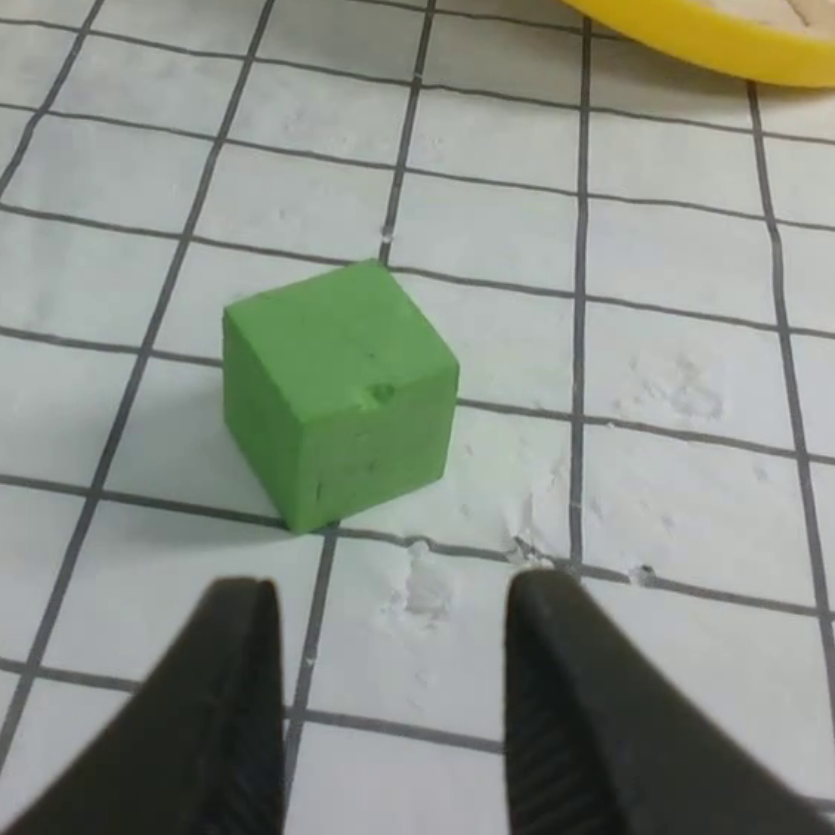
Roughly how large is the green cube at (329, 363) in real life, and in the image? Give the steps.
Real span ≈ 4.8 cm
Opposite edges: (297, 283), (386, 502)
Apparent span = sqrt((386 - 297)^2 + (502 - 283)^2) = 236 px
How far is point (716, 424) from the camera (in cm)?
29.2
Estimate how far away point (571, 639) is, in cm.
10.1
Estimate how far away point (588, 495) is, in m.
0.276
